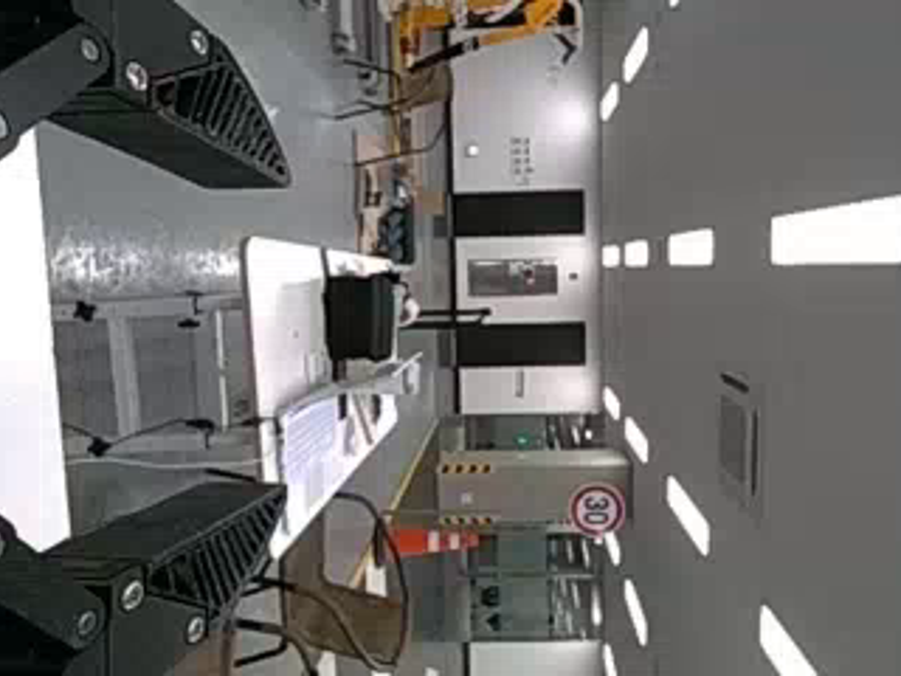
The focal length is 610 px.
If paper is unrolled rightward across the image from beyond both, which of the round sign or the orange traffic cone vanishes under it first? Answer: the orange traffic cone
Splitting the image down the middle and listing items per half, on which half's list, right or left, does the round sign appear? Answer: right
